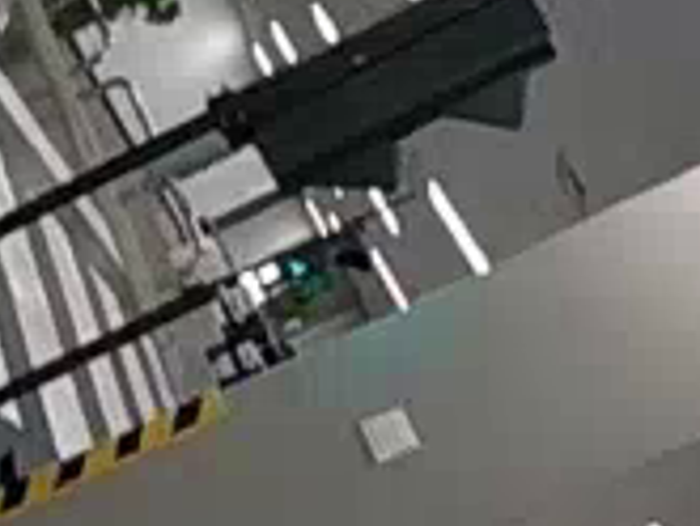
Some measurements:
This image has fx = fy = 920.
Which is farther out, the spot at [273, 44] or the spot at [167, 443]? spot at [273, 44]
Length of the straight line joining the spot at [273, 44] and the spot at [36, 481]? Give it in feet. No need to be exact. 22
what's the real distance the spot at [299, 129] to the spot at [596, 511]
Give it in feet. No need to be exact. 4
